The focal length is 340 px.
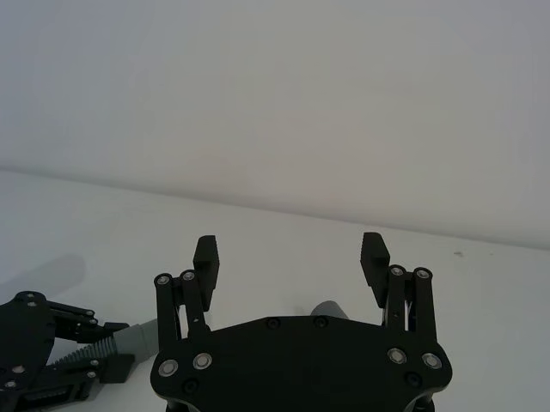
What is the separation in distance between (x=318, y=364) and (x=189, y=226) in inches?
12.44

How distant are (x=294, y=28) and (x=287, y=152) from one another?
0.129 meters

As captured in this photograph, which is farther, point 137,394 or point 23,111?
point 23,111

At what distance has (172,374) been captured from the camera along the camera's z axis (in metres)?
0.095

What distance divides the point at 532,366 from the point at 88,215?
45.1cm

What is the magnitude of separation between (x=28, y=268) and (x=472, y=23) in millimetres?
452

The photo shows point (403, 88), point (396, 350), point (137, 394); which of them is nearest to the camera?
point (396, 350)

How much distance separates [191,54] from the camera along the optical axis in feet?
1.111

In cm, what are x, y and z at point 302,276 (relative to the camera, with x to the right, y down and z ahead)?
(2.6, 7.0, 33.3)

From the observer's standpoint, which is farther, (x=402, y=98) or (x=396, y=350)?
(x=402, y=98)

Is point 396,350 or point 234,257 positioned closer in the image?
point 396,350

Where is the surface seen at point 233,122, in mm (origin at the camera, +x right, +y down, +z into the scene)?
(-48, -93, 374)

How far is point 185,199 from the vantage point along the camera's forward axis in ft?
1.428

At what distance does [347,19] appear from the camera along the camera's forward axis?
11.36 inches

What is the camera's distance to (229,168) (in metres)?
0.413

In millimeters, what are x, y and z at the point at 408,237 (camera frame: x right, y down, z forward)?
(153, 37, 392)

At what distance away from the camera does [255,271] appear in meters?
0.335

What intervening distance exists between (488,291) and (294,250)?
19.2cm

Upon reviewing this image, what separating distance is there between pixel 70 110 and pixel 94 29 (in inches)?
4.47

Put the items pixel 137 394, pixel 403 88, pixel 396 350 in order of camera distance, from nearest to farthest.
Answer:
pixel 396 350 → pixel 137 394 → pixel 403 88

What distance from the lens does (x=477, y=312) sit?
0.970 feet

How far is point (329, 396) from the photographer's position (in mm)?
90

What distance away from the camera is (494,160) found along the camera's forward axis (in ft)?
1.114
